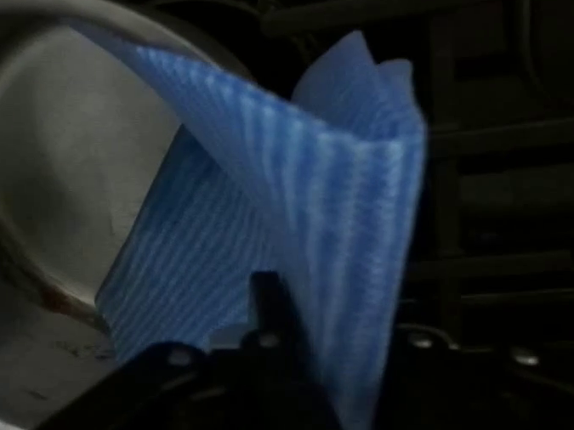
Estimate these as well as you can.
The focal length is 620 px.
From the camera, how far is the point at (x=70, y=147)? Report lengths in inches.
about 9.6 in
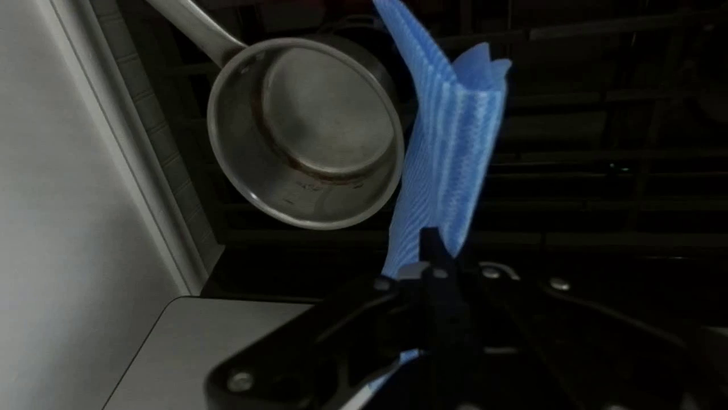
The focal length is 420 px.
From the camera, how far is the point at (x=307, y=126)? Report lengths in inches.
about 15.5 in
